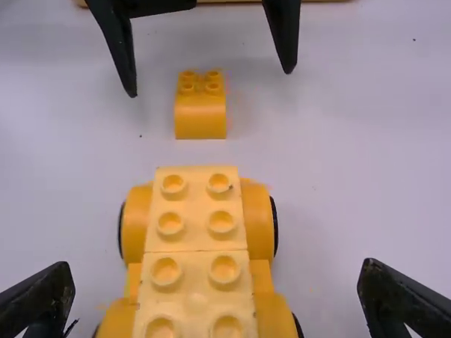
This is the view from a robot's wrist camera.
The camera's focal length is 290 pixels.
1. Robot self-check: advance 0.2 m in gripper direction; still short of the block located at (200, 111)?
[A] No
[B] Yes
[A] No
